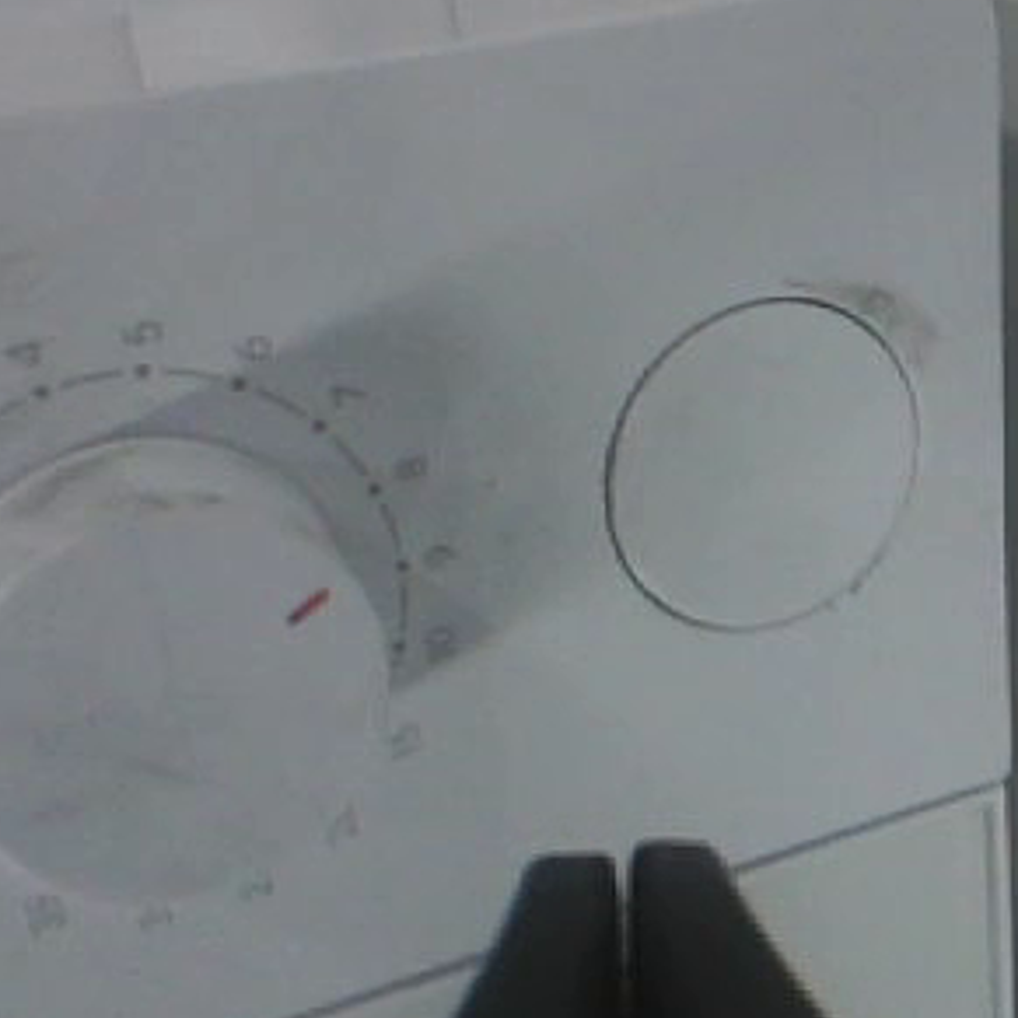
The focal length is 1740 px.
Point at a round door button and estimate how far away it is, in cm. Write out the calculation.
Pixel: (771, 432)
Endpoints: (686, 616), (839, 309)
Apparent size = √((839 − 686)² + (616 − 309)²) = 343 px
Physical size ≈ 3.5 cm
Distance = focal length × physical size / apparent size = 1740 × 3.5 / 343 = 17.8 cm
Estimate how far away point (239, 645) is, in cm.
14.5
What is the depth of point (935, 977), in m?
0.210
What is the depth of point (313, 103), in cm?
15.0
